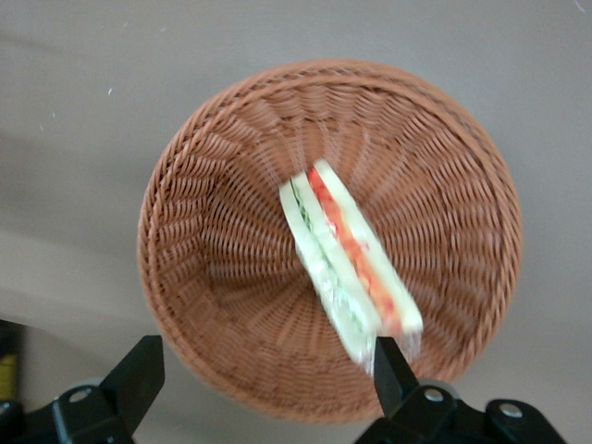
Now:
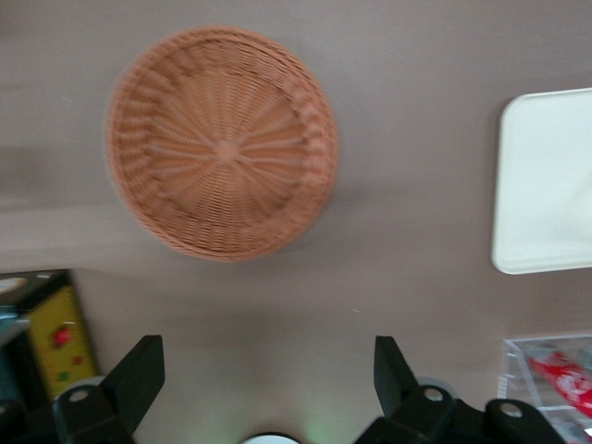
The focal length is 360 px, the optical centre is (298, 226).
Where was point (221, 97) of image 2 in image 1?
[346, 170]
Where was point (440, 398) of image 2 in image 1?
on the gripper
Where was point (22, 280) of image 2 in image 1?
out of view
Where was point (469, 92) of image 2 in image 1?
out of view
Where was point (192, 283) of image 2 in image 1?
[195, 401]
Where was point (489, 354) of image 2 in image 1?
out of view
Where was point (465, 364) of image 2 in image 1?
out of view
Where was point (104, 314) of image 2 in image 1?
[48, 401]
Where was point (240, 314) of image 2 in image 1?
out of view
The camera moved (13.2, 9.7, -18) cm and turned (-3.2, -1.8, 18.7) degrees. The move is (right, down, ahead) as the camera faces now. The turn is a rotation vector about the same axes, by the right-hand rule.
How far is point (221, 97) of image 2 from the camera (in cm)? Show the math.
Match in image 1: (346, 170)
Lens distortion: small
Without the rotation = (346, 170) rotated by (3.2, 1.8, -18.7) degrees = (334, 135)
Disparity in x = 334 − 221 = 113 px
Pixels from centre = 334 − 298 = 36 px
Depth = (focal length × move right − pixels from centre × move ahead) / disparity = (360 × 13.2 − 36 × (-18)) / 113 = (4752 − (-648)) / 113 = 5400 / 113 = 47.8 cm
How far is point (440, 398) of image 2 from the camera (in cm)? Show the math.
Match in image 1: it moves with the camera, so can't triangulate
Depth by eye ≈ 10.1 cm
